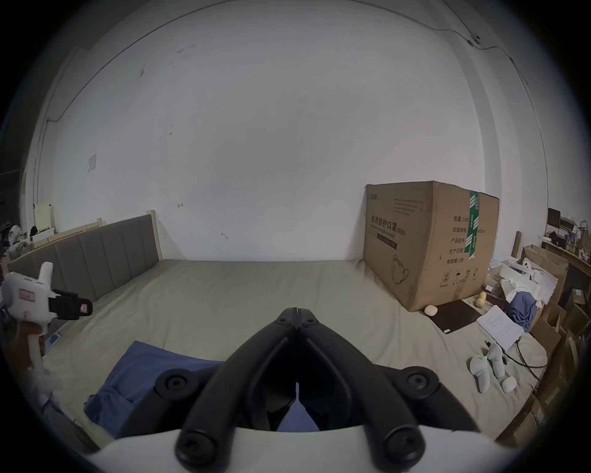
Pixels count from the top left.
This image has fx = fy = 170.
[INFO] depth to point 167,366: 30 centimetres
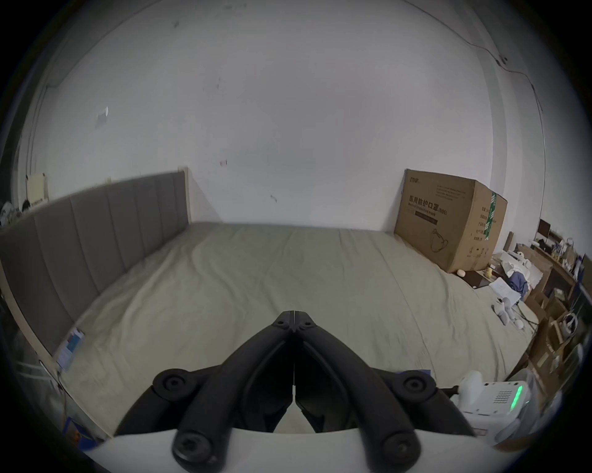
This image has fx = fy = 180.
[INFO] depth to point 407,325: 40 centimetres
